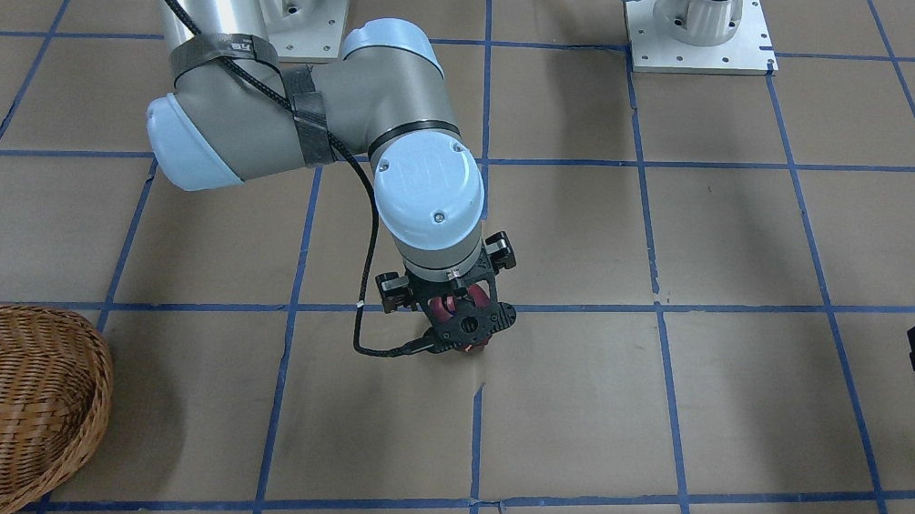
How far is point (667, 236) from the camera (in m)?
0.920
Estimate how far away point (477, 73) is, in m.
1.048
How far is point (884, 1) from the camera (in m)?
1.199
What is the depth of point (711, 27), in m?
1.069
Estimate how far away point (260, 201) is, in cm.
91.8
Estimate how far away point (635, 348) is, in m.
0.834
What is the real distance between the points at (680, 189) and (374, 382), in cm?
51.5
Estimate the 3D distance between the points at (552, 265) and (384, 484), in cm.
35.0
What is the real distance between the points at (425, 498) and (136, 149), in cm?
67.1
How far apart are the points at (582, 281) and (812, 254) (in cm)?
34.0
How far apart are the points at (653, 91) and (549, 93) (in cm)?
17.3
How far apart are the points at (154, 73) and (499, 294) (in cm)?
68.4
